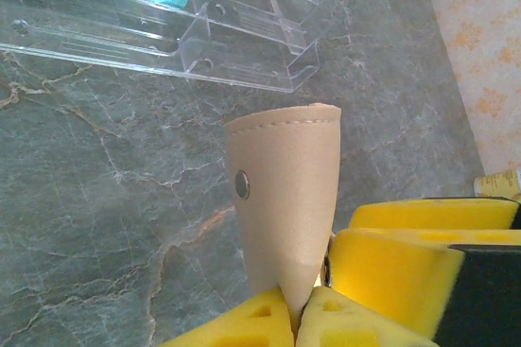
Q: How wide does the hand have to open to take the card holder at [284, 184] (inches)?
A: 0.9 inches
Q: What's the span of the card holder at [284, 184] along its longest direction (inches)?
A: 1.6 inches
